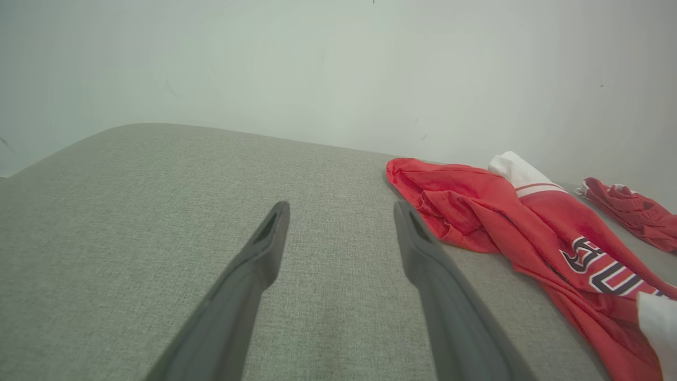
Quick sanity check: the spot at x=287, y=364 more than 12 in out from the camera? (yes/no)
no
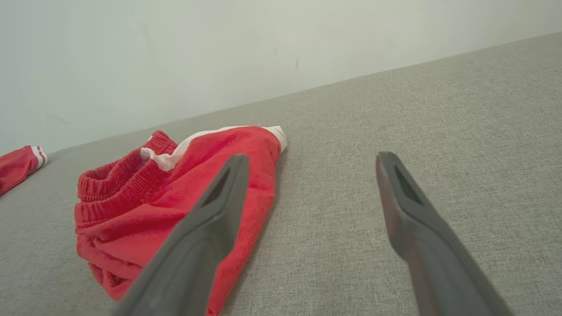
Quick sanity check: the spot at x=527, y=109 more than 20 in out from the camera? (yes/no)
no
